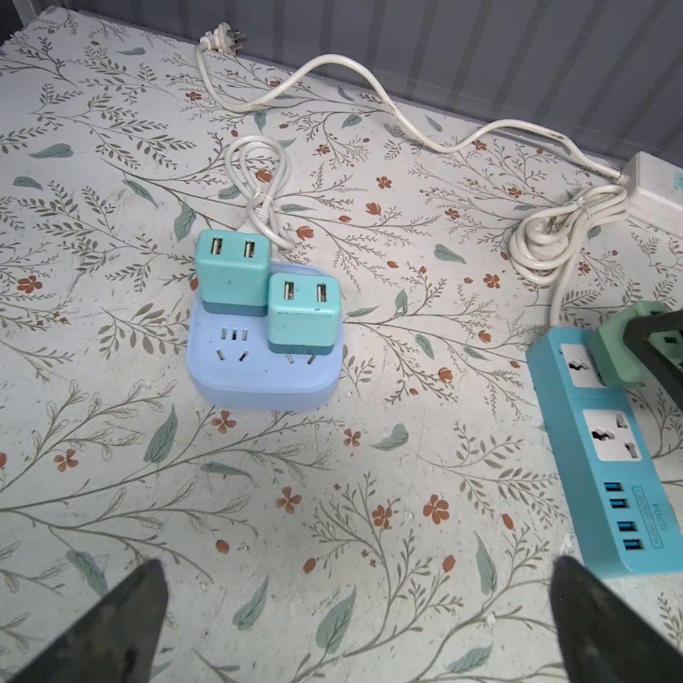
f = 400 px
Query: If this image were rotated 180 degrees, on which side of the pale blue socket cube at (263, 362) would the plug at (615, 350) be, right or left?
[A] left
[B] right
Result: A
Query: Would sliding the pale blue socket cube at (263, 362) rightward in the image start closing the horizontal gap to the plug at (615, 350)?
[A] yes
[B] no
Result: A
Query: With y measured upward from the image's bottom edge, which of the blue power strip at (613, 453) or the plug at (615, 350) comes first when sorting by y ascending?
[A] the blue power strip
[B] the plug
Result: A
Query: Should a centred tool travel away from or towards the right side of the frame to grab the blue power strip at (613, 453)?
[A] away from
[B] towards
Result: B
